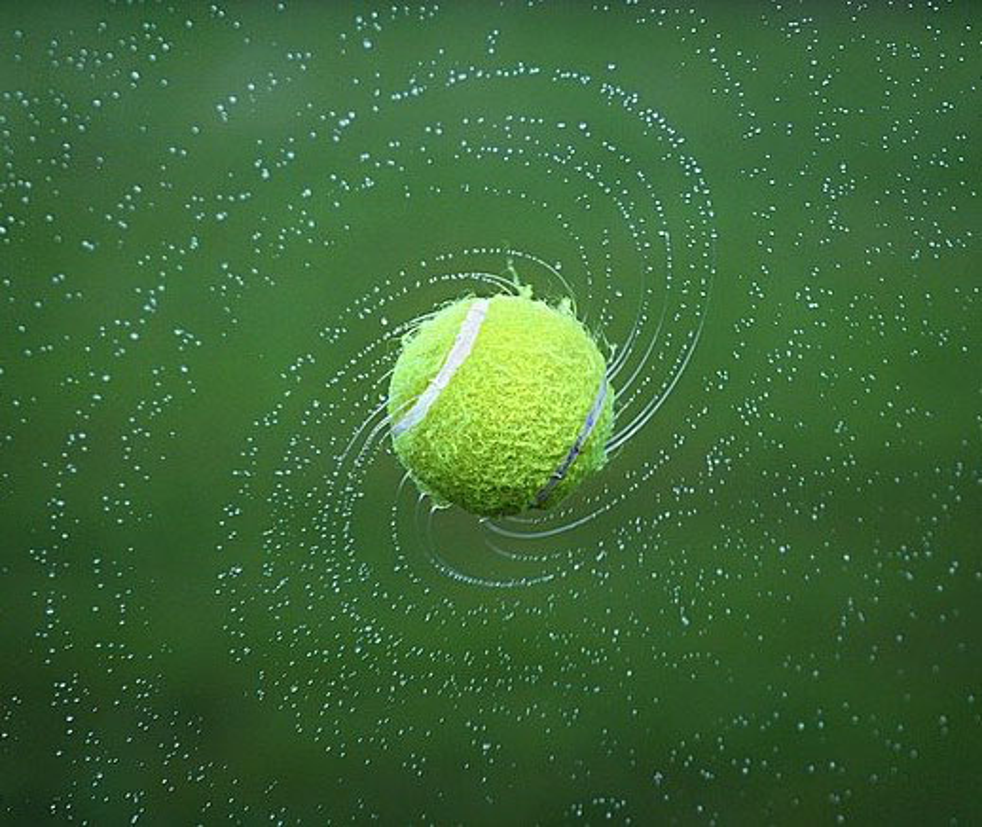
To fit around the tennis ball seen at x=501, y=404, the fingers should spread 6.6 centimeters.
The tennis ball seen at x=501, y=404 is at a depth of 51.2 centimeters.
